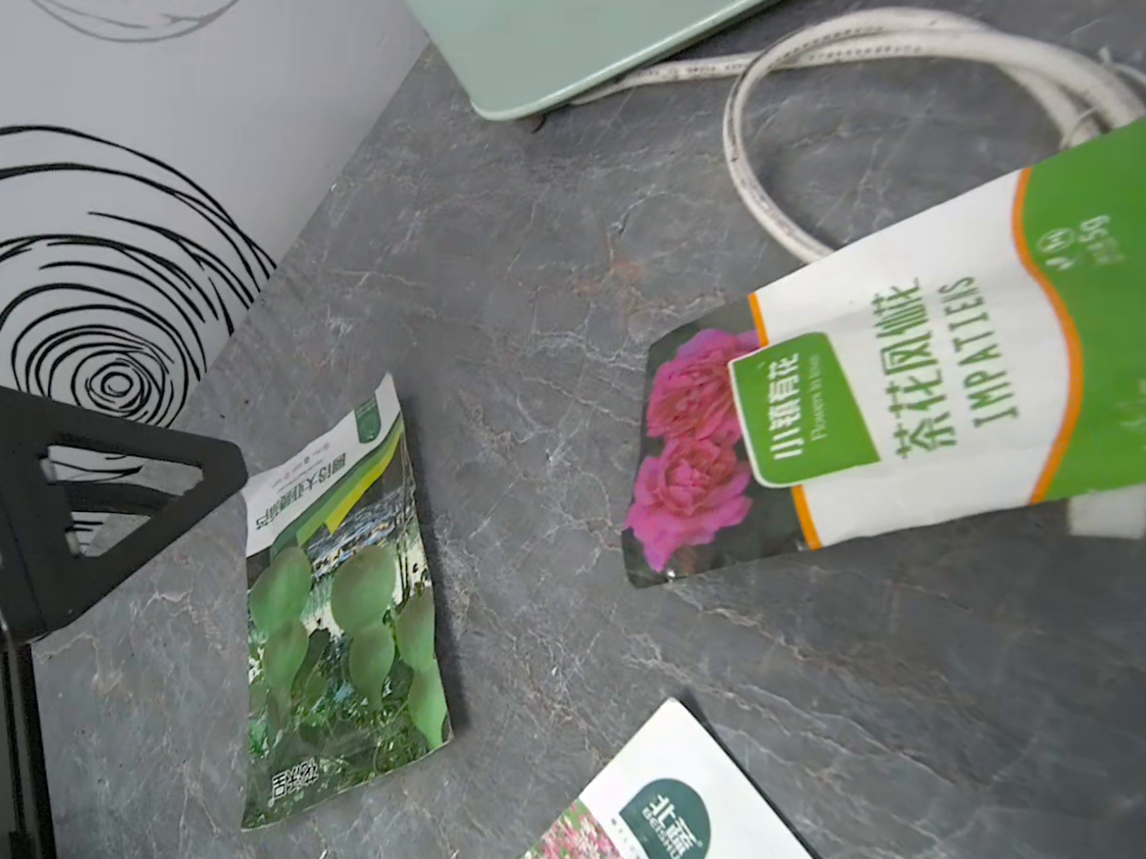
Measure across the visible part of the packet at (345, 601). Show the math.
Real size ≈ 17.2 cm
Opposite edges: (345, 790), (346, 416)
Apparent size = √((346 − 345)² + (790 − 416)²) = 374 px
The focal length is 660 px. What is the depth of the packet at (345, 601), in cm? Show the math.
Depth = focal length × real size ÷ apparent size = 660 × 17.2 ÷ 374 = 30.4 cm
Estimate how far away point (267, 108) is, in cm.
46.6
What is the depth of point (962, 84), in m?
0.218
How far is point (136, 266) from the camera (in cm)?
47.3
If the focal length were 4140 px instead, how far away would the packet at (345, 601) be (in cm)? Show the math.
Depth = focal length × real size ÷ apparent size = 4140 × 17.2 ÷ 374 = 190.4 cm
